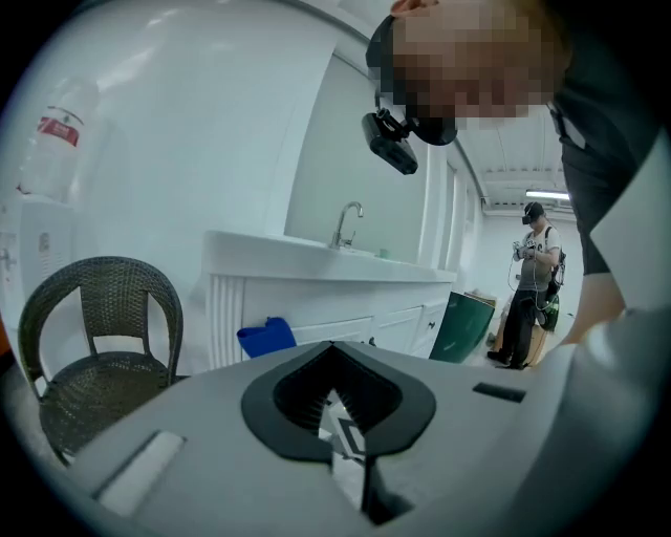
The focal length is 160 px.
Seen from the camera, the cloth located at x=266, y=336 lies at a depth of 20 centimetres.
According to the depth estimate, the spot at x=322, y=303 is 28 centimetres from the camera.
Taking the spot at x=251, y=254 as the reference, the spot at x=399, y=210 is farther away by 123 centimetres.
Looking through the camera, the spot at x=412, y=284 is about 46 centimetres away.
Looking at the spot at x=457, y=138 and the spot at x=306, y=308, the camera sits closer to the spot at x=306, y=308.
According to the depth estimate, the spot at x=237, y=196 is 57 centimetres from the camera.
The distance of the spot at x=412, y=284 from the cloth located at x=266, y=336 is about 43 centimetres.
